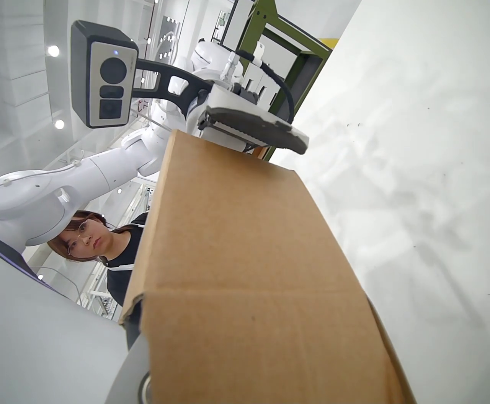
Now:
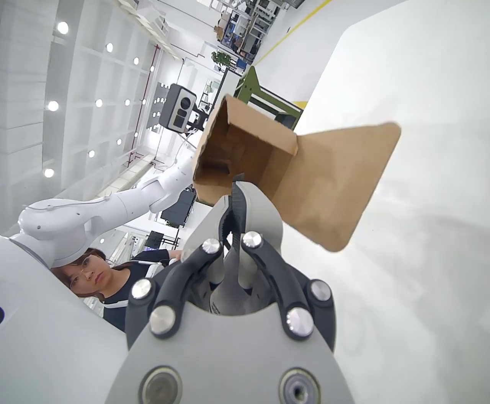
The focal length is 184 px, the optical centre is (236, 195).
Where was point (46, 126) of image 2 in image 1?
[50, 74]
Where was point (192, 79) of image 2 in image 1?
[203, 11]
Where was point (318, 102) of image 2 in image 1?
[358, 35]
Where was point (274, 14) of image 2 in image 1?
out of view
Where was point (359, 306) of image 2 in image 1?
hidden
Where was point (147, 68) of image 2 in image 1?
[151, 1]
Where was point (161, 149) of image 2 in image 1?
hidden
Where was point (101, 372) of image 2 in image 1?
[67, 374]
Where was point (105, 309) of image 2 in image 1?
[109, 271]
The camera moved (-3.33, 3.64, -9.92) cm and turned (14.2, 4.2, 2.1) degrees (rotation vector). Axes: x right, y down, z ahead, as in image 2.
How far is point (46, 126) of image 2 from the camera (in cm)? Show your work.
Same point in image 1: (50, 74)
Lens distortion: too large to triangulate
Depth by eye ~ 349.5 cm
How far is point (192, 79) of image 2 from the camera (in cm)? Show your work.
Same point in image 1: (203, 11)
Lens distortion: too large to triangulate
Depth by eye ~ 570.6 cm
